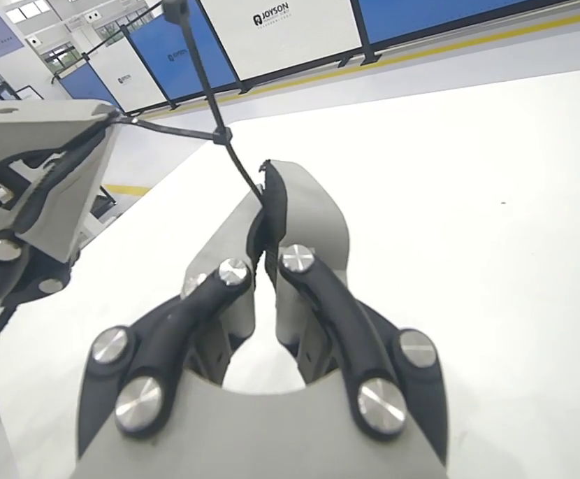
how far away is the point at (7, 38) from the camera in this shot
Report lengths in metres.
3.407 metres
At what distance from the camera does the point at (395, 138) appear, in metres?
0.387 metres
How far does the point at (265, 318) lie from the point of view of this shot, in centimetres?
28.7 centimetres
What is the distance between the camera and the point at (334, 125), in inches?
18.5 inches
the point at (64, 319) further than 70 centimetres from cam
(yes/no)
No
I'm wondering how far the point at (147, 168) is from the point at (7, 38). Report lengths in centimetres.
329.8 centimetres
